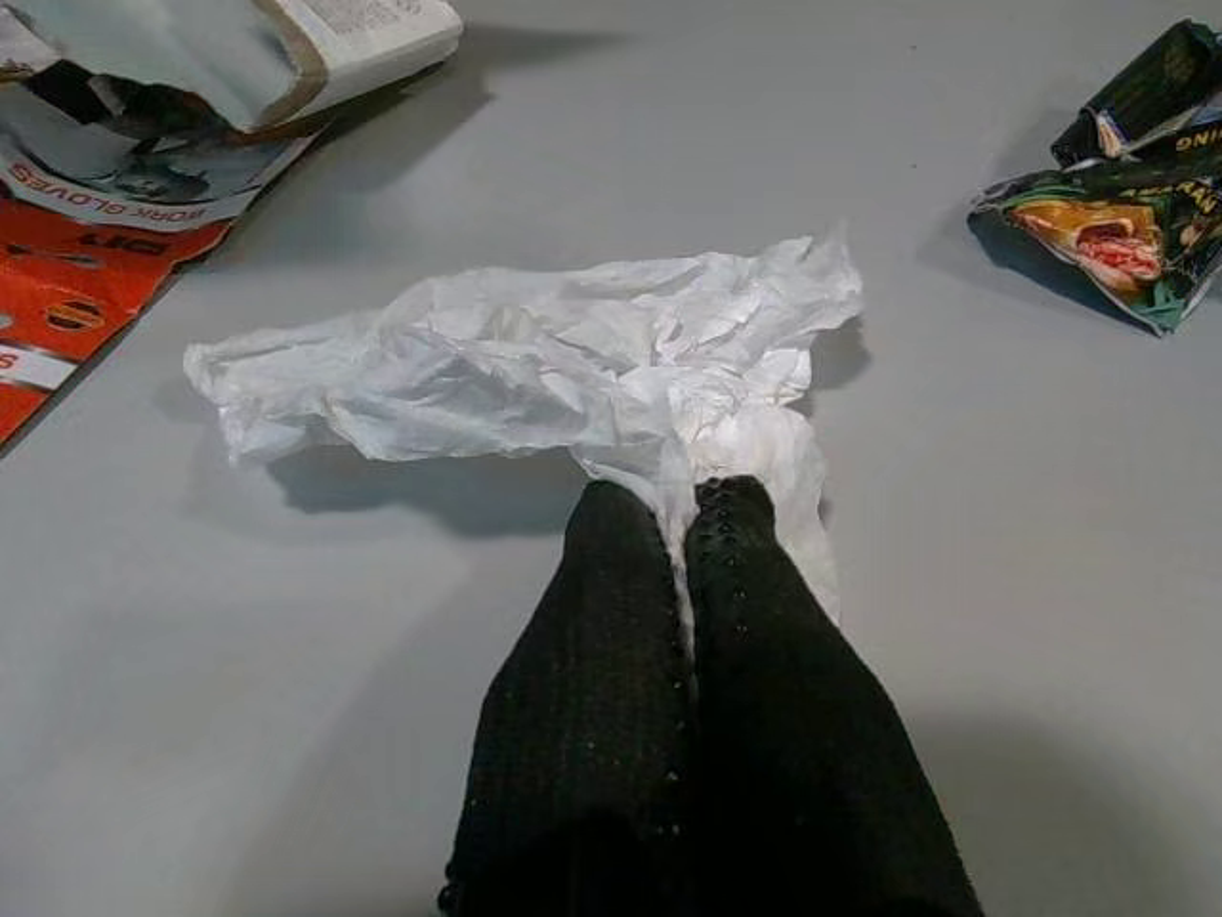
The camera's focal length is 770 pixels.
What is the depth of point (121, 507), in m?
0.106
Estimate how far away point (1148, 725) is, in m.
0.090
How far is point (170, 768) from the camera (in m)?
0.082
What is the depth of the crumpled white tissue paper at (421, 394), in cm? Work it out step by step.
Actual size ≈ 9.2 cm
Endpoints: (192, 382), (800, 414)
Size in the image = sqrt((800 - 192)^2 + (414 - 382)^2) = 609 px
Distance from the camera = focal length * actual size / size in the image = 770 * 9.2 / 609 = 11.6 cm
